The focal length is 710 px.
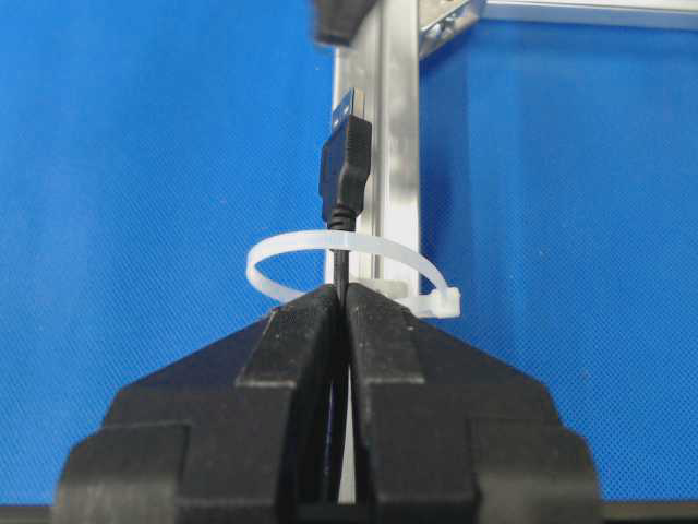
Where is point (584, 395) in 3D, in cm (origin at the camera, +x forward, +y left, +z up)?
(22.0, -7.4, -3.8)

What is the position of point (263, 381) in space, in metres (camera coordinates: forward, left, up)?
(0.085, 0.010, -0.013)

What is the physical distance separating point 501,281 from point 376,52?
9.3cm

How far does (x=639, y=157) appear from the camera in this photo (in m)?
0.26

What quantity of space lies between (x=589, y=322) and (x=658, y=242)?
40 mm

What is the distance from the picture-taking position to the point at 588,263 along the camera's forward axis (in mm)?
239

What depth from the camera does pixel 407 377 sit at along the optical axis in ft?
0.29

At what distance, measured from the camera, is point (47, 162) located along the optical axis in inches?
10.09

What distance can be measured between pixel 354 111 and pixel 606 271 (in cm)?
11.5

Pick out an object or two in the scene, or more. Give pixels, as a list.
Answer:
- wire [345,180]

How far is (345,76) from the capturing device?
9.92 inches

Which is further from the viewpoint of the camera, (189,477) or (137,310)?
(137,310)

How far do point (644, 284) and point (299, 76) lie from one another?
146 mm

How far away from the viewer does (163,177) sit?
0.25 metres

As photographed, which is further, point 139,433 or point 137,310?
point 137,310

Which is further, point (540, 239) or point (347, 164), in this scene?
point (540, 239)

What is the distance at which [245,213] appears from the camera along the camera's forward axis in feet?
0.81

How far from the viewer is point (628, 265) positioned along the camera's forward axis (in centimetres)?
23.9
